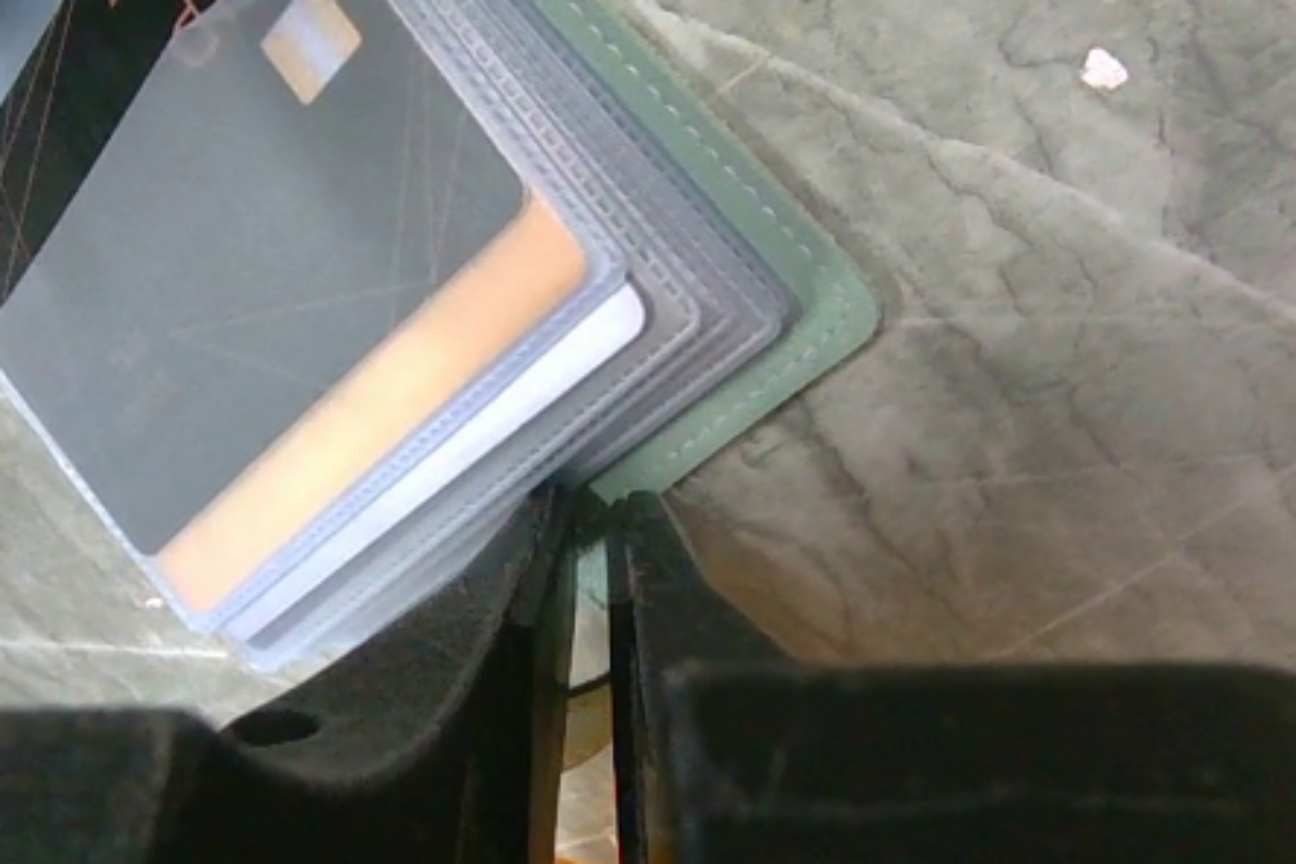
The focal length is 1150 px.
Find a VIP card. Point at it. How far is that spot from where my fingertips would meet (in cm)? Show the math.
Where the fingertips would meet: at (611, 498), depth ≈ 14.9 cm
VIP card: at (237, 234), depth ≈ 13.3 cm
Ahead = object depth − fingertip depth = 13.3 − 14.9 = -1.6 cm
Right of the fingertips ≈ -4.3 cm
Down from the fingertips ≈ -3.2 cm
Distance = √(ahead² + right² + down²) = √((-1.6)² + (-4.3)² + (-3.2)²) = 5.6 cm
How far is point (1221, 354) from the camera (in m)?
0.121
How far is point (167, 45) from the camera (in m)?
0.128
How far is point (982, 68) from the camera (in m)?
0.115
